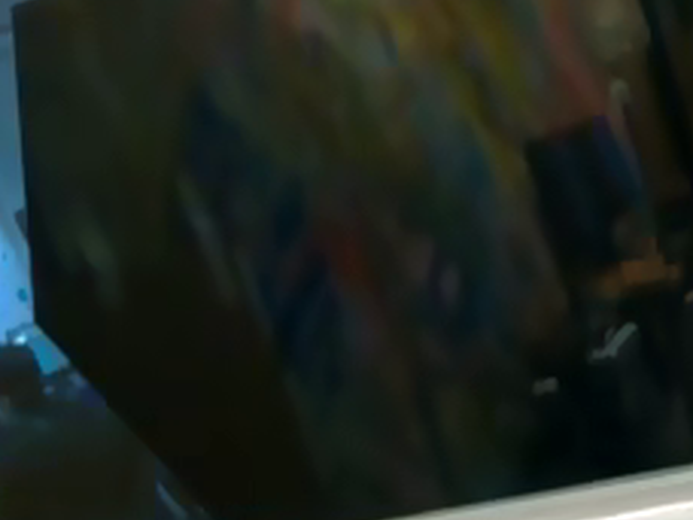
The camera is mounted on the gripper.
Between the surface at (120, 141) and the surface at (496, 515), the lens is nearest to the surface at (496, 515).
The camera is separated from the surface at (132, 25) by 30.1 inches.
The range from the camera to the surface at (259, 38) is 28.6 inches.
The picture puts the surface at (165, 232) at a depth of 31.3 inches.
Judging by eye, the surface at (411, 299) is 28.7 inches from the camera.
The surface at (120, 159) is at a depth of 31.3 inches.
